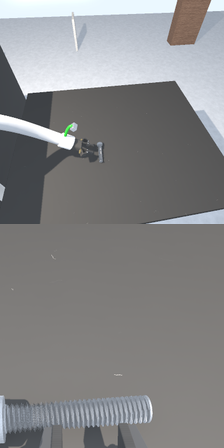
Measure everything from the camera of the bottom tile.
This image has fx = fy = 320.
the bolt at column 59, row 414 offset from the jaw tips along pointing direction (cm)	4.7
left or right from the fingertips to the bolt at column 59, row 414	left
